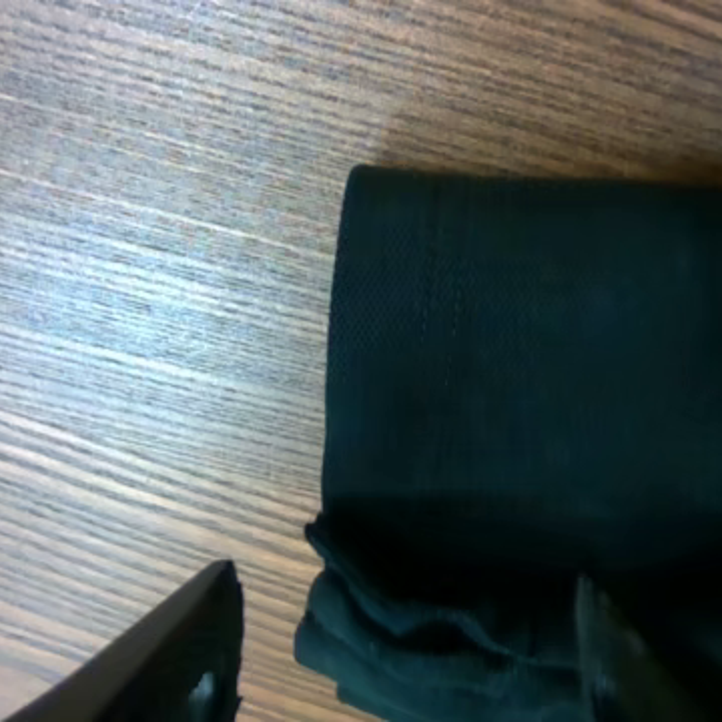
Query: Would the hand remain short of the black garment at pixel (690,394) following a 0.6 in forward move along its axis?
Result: Yes.
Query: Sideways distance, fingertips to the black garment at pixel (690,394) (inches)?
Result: 2.0 in right.
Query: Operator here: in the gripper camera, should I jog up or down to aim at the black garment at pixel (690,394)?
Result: Up.
